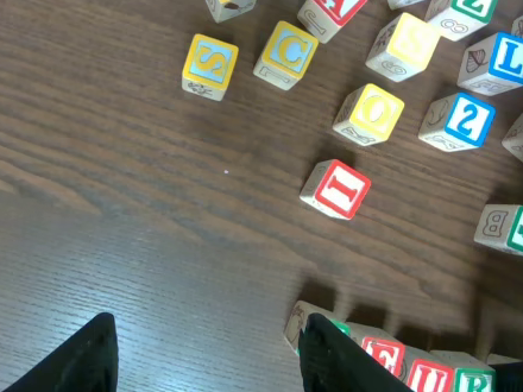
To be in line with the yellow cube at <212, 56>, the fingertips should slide 0.4 centimetres right.
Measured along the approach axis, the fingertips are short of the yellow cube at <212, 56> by 18.9 centimetres.
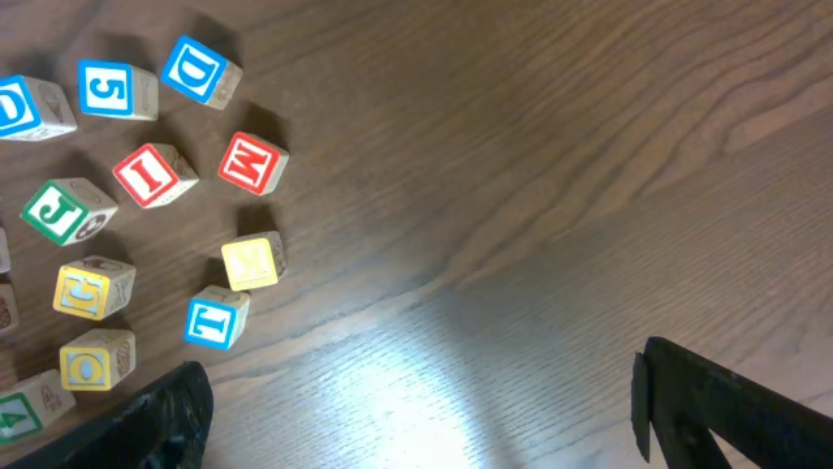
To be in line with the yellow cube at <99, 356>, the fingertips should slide 20.4 centimetres left.
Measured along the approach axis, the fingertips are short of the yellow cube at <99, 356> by 14.0 centimetres.
